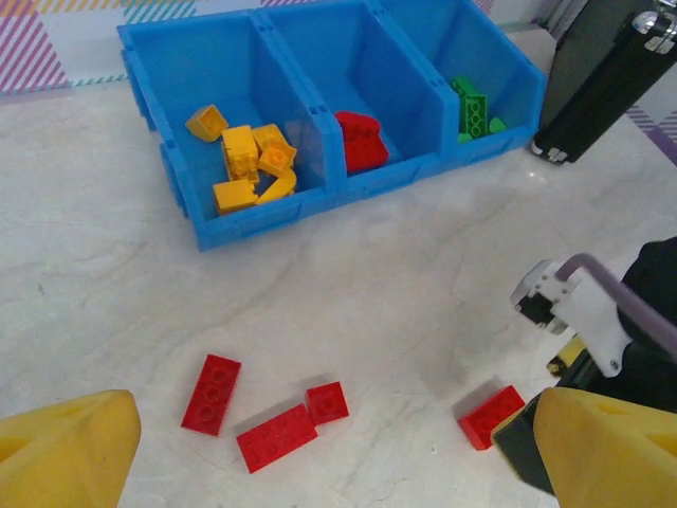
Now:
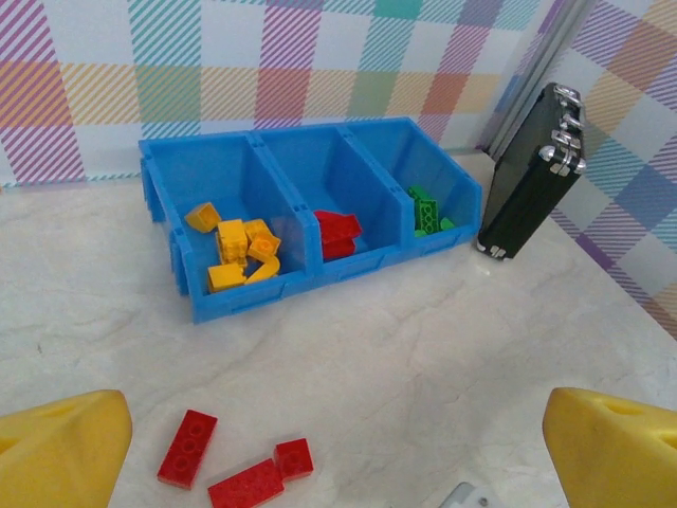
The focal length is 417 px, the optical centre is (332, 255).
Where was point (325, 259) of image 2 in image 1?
[349, 173]
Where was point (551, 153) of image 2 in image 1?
[651, 22]
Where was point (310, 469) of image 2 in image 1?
[345, 414]
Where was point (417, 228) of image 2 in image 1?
[461, 130]
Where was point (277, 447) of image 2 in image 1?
[309, 392]
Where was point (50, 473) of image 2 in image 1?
on the gripper
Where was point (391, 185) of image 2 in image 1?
[435, 77]
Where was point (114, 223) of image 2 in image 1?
[108, 139]
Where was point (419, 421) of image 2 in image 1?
[463, 355]
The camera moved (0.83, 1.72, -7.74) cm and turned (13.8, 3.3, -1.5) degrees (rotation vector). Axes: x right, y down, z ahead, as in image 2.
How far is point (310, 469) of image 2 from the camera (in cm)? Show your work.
Same point in image 1: (345, 414)
Lens distortion: small
Corrected for the turn = (345, 414) rotated by (-13.8, -3.3, 1.5) degrees = (315, 543)
Shift in y = 543 - 469 = 74 px
Pixels from centre = 543 - 255 = 288 px
Depth = (focal length * move down - pixels from centre * move ahead) / shift = (417 * 1.72 - 288 * (-7.74)) / 74 = (717.24 - (-2229.12)) / 74 = 2946.36 / 74 = 39.8 cm
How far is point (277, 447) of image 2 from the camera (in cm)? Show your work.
Same point in image 1: (309, 392)
Lens distortion: small
Corrected for the turn = (309, 392) rotated by (-13.8, -3.3, 1.5) degrees = (275, 516)
Shift in y = 516 - 447 = 69 px
Pixels from centre = 516 - 255 = 261 px
Depth = (focal length * move down - pixels from centre * move ahead) / shift = (417 * 1.72 - 261 * (-7.74)) / 69 = (717.24 - (-2020.14)) / 69 = 2737.38 / 69 = 39.7 cm
